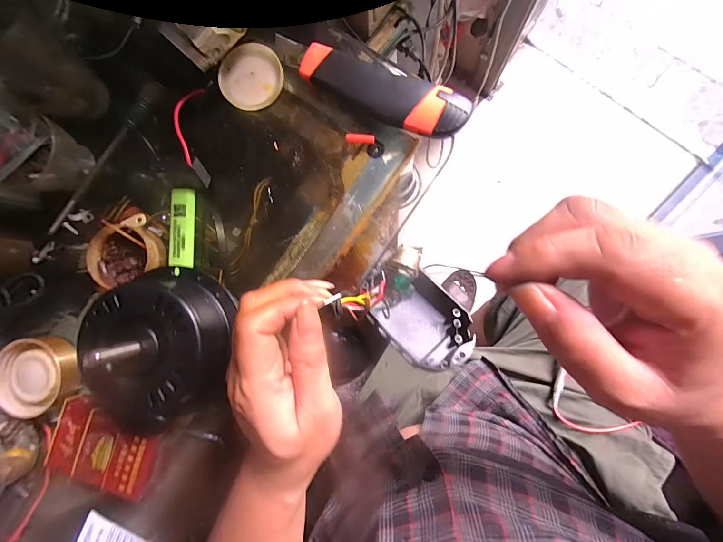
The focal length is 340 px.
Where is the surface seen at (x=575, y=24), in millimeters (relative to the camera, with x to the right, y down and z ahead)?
(804, -929, 1277)

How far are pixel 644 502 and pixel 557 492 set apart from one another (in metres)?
0.184

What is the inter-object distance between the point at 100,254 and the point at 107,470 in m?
0.175

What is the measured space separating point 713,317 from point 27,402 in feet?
1.459

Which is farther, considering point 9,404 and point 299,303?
point 9,404

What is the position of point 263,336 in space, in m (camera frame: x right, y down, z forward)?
(-0.057, 0.038, 0.197)

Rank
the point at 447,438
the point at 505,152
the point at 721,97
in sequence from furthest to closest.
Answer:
the point at 721,97, the point at 505,152, the point at 447,438

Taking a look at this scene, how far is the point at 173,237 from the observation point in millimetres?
286

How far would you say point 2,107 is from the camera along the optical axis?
9.63 inches

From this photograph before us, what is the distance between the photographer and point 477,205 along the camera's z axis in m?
1.049

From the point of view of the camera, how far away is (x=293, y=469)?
0.221 m

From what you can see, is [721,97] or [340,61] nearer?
[340,61]

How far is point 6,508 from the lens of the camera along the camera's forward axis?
29.9 centimetres

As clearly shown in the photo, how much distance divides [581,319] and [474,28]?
3.458 ft

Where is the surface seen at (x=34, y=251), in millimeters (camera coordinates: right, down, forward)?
(-295, -17, 307)

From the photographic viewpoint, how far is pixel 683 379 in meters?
0.137

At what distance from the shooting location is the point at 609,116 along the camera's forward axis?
3.552 ft

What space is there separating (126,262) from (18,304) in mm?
103

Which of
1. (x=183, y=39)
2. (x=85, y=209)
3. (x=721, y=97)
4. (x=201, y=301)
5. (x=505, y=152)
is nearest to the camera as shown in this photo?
(x=201, y=301)

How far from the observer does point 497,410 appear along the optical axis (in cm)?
45.0

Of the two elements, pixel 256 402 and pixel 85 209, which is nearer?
pixel 256 402

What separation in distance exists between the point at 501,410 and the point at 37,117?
563 millimetres

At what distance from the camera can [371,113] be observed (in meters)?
0.286
